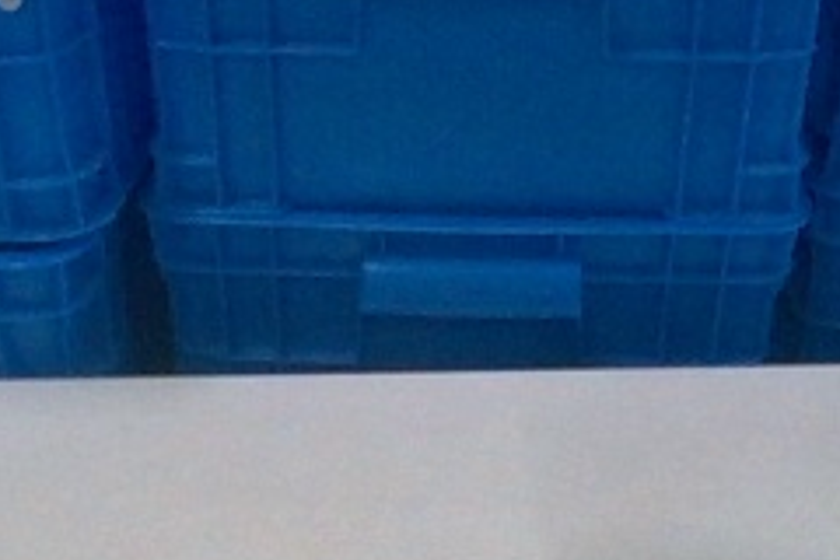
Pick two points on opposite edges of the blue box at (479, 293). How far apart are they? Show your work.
Real size ≈ 29.3 cm
Opposite edges: (168, 286), (776, 300)
Apparent size = √((776 - 168)² + (300 - 286)²) = 608 px
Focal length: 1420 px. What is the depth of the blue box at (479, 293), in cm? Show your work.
Distance = focal length × real size / apparent size = 1420 × 29.3 / 608 = 68.4 cm
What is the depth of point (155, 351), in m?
0.721
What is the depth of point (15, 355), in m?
0.636
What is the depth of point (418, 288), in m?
0.662
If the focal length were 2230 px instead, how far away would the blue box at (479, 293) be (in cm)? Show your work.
Distance = focal length × real size / apparent size = 2230 × 29.3 / 608 = 107.5 cm
